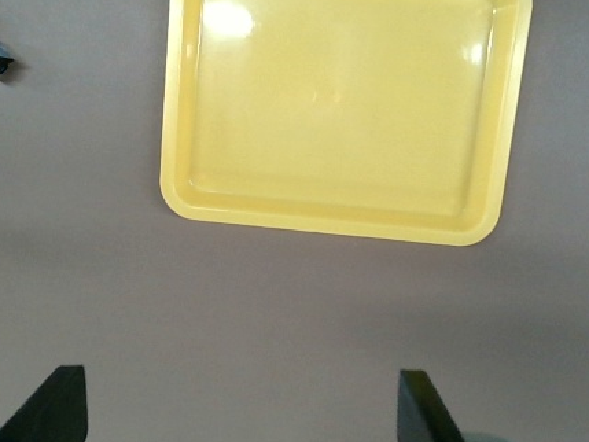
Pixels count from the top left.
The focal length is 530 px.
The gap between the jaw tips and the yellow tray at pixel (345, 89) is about 40.5 centimetres.
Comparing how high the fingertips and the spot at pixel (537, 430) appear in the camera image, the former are higher.
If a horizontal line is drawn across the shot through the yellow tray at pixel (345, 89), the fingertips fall below it.
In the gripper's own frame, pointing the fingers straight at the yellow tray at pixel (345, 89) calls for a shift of 7.7 centimetres to the right and 11.4 centimetres up.
